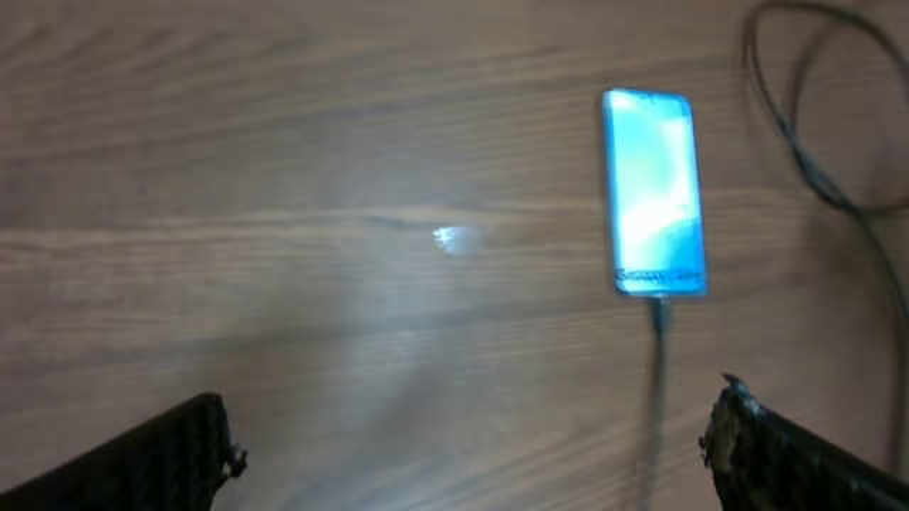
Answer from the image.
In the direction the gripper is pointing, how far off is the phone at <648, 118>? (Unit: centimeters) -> 29.7 cm
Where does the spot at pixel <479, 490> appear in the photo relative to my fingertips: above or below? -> below
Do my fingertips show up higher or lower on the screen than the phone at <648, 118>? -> lower
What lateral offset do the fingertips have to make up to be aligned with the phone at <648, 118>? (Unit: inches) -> right 5.9 in
